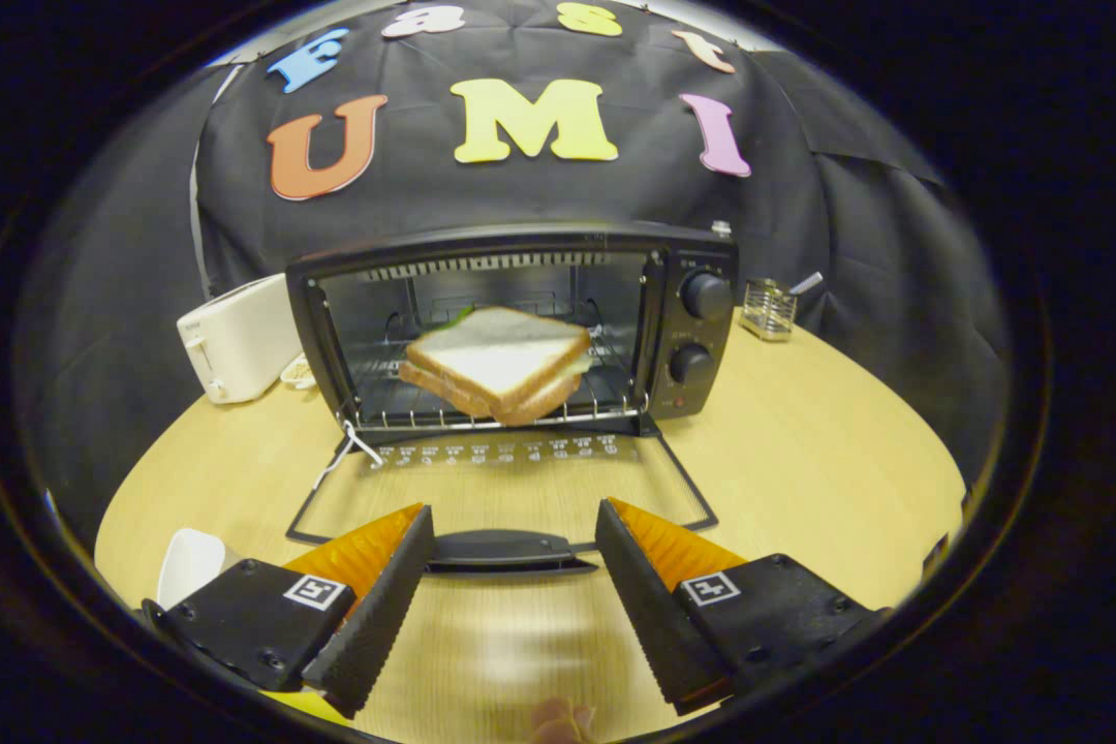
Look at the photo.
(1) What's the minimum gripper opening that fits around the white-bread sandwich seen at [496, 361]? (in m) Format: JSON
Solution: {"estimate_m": 0.127}
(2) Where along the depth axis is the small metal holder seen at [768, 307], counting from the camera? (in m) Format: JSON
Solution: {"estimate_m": 0.432}
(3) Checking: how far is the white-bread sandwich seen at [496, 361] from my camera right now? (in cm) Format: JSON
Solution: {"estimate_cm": 22.7}
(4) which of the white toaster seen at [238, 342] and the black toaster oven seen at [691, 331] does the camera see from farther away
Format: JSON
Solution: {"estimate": "white toaster"}
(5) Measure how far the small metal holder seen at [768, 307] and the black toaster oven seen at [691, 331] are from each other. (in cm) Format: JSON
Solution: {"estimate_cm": 36.4}
